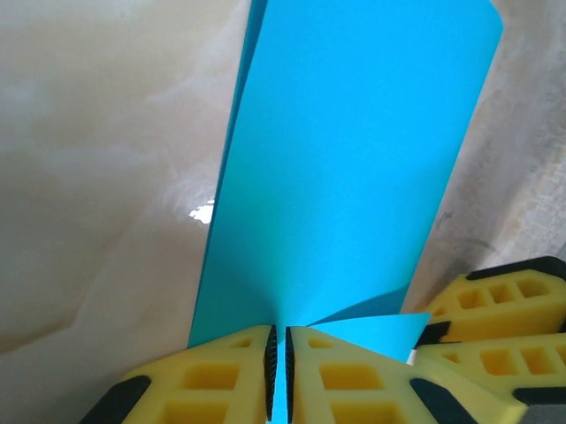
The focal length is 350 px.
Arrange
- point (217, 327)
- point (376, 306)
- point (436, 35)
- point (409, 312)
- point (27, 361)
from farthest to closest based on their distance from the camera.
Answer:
1. point (409, 312)
2. point (376, 306)
3. point (436, 35)
4. point (217, 327)
5. point (27, 361)

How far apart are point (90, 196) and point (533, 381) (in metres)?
0.141

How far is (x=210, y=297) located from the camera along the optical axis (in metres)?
0.076

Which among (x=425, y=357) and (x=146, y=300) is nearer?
(x=146, y=300)

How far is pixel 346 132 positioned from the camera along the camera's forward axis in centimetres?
8.8

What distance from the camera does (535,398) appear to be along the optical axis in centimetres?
10.8

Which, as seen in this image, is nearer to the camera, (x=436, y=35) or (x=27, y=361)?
(x=27, y=361)

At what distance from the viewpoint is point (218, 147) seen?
0.214ft

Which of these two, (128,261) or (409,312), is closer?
(128,261)

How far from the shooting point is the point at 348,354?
0.238 feet

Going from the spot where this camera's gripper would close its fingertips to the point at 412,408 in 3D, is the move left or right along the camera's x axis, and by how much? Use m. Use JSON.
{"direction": "right", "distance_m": 0.021}

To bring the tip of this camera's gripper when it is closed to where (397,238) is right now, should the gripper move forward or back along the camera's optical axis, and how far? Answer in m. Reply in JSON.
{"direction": "forward", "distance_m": 0.029}

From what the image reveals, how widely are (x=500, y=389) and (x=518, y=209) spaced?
149 mm

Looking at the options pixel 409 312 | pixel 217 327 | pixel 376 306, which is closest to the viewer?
pixel 217 327

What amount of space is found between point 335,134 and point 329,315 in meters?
0.057

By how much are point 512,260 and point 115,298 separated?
0.284 m

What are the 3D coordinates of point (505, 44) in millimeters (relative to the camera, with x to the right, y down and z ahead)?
(87, -65, 131)

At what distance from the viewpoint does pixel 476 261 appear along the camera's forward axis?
0.647 ft

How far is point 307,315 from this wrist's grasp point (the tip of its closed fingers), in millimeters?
12

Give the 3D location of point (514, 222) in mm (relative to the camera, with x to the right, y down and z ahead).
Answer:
(154, 5, 224)

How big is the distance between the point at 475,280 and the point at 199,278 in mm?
138

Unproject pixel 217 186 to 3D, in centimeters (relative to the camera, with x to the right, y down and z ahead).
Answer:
(-1.2, -0.6, 6.8)

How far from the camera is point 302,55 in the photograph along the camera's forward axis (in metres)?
0.072

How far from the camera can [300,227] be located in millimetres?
88

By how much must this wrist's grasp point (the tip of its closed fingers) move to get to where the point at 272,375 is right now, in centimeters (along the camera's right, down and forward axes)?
(-0.2, 0.5, -0.9)

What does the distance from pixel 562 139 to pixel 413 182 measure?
0.195m

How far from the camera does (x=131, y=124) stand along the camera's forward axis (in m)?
0.054
